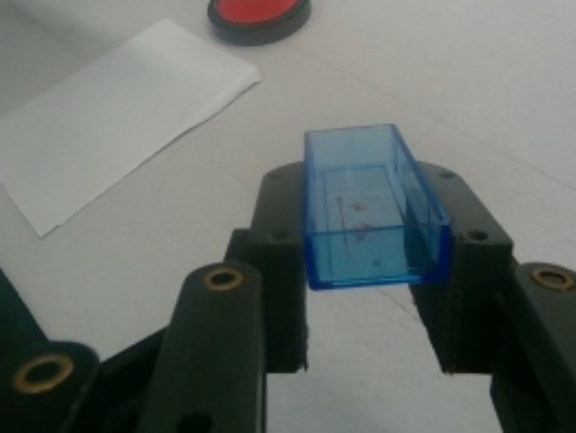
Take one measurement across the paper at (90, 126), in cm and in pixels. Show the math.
Real size ≈ 14.7 cm
Opposite edges: (6, 187), (209, 42)
Apparent size = √((209 - 6)² + (187 - 42)²) = 249 px
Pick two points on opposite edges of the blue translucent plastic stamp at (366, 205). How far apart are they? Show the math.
Real size ≈ 2.4 cm
Opposite edges: (304, 210), (439, 201)
Apparent size = √((439 - 304)² + (210 - 201)²) = 135 px
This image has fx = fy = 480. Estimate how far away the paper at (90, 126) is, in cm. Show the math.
Distance from the camera = focal length · real size / apparent size = 480 · 14.7 / 249 = 28.3 cm
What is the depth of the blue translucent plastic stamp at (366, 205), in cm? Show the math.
Distance from the camera = focal length · real size / apparent size = 480 · 2.4 / 135 = 8.5 cm
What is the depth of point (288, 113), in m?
0.265
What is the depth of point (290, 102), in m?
0.271
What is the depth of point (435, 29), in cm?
29.2
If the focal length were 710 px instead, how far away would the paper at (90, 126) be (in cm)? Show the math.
Distance from the camera = focal length · real size / apparent size = 710 · 14.7 / 249 = 41.9 cm
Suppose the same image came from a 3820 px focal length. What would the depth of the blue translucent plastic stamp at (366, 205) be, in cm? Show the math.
Distance from the camera = focal length · real size / apparent size = 3820 · 2.4 / 135 = 67.9 cm
